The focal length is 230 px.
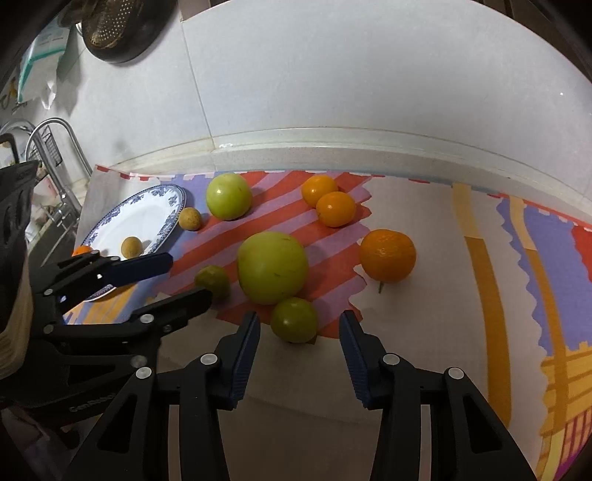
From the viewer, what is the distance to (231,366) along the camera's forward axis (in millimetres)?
73

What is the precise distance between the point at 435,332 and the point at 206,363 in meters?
0.14

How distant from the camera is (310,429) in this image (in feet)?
0.33

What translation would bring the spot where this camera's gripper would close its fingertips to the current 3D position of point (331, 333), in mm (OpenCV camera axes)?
(20, 15, 11)

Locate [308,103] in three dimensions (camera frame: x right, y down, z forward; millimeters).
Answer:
(10, -167, 211)

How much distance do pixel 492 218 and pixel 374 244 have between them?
0.17 meters

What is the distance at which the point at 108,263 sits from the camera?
11.9 centimetres

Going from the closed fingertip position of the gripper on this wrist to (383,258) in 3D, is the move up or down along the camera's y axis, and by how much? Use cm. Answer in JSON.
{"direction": "up", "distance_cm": 3.4}

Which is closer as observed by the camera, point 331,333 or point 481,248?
point 331,333

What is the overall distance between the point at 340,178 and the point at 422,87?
0.14 m

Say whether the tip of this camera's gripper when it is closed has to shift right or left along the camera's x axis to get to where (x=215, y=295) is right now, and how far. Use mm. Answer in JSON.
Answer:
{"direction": "left", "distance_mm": 62}

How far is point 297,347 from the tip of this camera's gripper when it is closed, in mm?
24

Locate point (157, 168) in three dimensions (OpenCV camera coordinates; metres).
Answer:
(-0.243, -0.147, 0.317)

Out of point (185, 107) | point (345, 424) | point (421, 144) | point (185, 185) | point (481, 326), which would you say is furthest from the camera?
point (185, 185)

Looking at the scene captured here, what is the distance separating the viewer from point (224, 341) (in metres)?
0.09

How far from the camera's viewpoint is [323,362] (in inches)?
5.05

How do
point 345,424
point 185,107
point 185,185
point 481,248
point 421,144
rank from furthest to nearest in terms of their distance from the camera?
point 185,185 > point 185,107 > point 421,144 > point 481,248 > point 345,424

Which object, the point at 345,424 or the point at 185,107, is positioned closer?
the point at 345,424

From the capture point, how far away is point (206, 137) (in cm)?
27.3

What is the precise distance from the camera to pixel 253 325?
103 millimetres

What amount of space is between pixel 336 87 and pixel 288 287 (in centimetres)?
20.6

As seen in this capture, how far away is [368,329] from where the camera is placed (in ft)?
0.45

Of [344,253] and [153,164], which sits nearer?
[344,253]

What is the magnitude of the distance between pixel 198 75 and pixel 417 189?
0.30 m

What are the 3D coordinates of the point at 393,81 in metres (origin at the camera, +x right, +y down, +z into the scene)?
(0.095, -0.173, 0.165)

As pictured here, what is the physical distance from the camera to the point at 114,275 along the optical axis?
4.73 inches

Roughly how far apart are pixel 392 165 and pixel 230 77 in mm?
216
